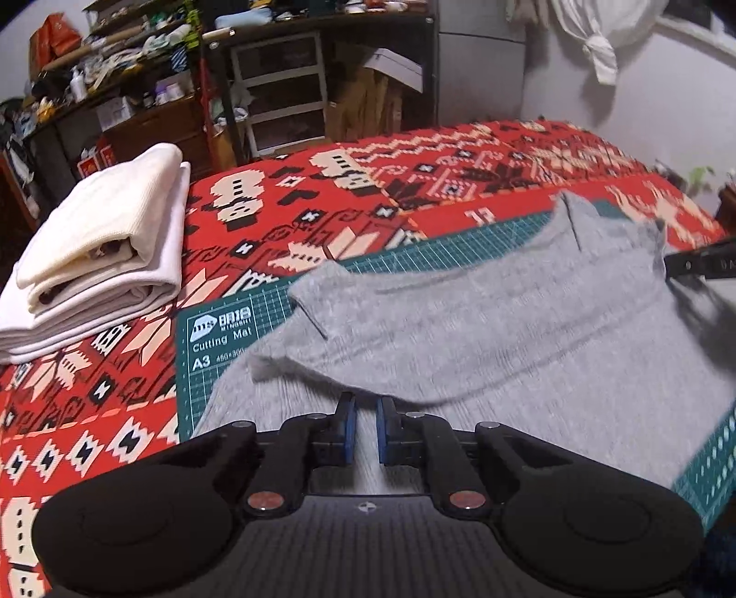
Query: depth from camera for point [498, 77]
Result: 1.308 meters.
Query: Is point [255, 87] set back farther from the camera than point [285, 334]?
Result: Yes.
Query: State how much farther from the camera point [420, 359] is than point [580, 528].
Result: 0.135 meters.
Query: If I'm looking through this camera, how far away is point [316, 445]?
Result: 0.094 meters.
